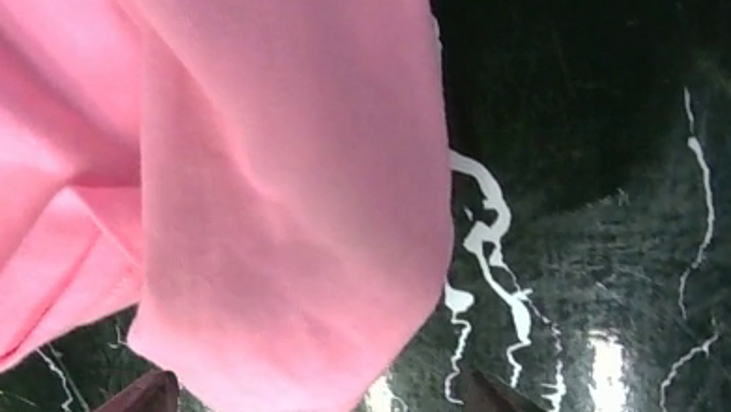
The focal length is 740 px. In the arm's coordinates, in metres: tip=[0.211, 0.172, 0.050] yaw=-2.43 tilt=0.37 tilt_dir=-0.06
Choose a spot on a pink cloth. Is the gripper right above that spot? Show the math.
Pink cloth: at (51, 83)
Spot straight below the gripper: (339, 342)
Offset right in the image ≈ -0.067 m
Offset up in the image ≈ 0.050 m
Image right, in the arm's axes = (cos(yaw), sin(yaw)) = (cos(-2.43), sin(-2.43)) = (-0.757, -0.653)
Image up, in the arm's axes = (-sin(yaw), cos(yaw)) = (0.653, -0.757)
Move = offset right * image right + offset up * image up = -0.067 * (-0.757, -0.653) + 0.050 * (0.653, -0.757) = (0.083, 0.006) m
Goal = tip + move = (0.211, 0.172) + (0.083, 0.006) = (0.294, 0.178) m
Length of the move = sqrt(0.083^2 + 0.006^2) = 0.083 m
Lined up (within 0.02 m)? 0.083 >= 0.02, so no
